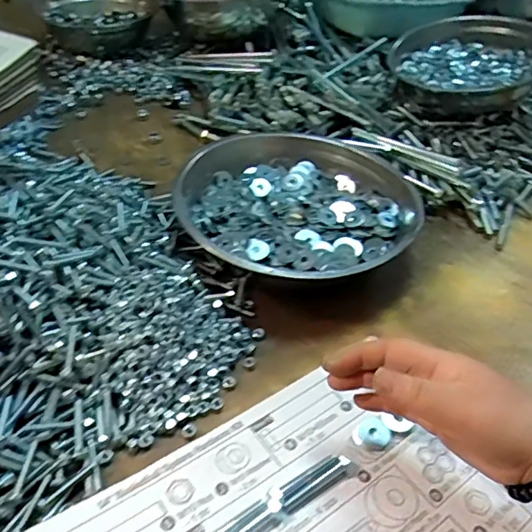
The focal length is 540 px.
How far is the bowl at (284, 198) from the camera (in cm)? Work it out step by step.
Edges: (173, 206), (423, 206)
Actual span ≈ 27.2 cm
Span in pixels = 423 − 173 = 250 px
Depth = focal length × actual span / span in pixels = 540 × 27.2 / 250 = 58.8 cm
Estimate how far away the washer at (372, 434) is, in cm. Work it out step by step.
Edges: (357, 433), (391, 433)
Actual span ≈ 2.6 cm
Span in pixels = 391 − 357 = 34 px
Depth = focal length × actual span / span in pixels = 540 × 2.6 / 34 = 41.3 cm
